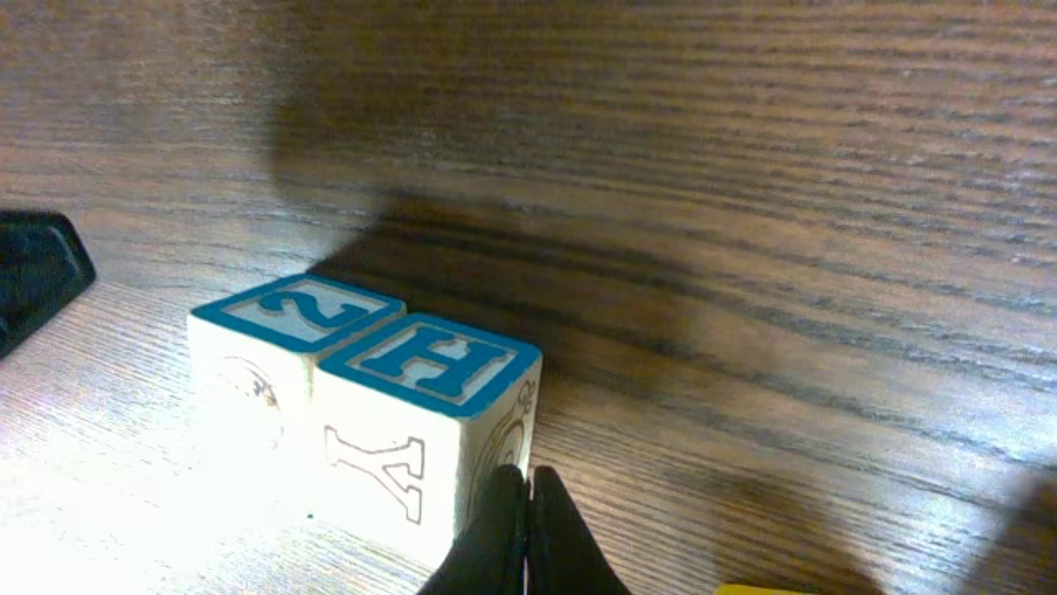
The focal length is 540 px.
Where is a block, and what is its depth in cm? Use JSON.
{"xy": [426, 389], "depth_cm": 8.6}
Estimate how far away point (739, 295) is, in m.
0.088
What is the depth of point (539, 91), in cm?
9.1
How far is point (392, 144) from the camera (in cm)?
10.5
